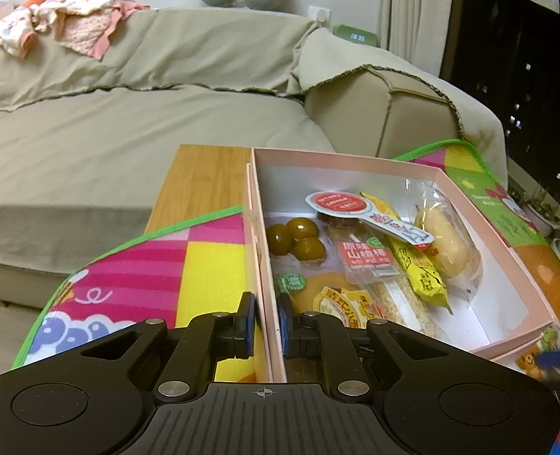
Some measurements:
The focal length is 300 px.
Estimate the camera's range to the point at [269, 196]. Measure in mm. Roughly is fine. Say it as you would aloud.
=> Two hundred eighty-two millimetres.
Of the point at [483, 108] and the point at [26, 312], which one is farther from the camera?
=> The point at [26, 312].
Depth-wise, which is further back, the point at [360, 296] or the point at [0, 229]?
=> The point at [0, 229].
Measured from the camera, is the point at [150, 158] farther than the point at [194, 179]? Yes or no?
=> Yes.
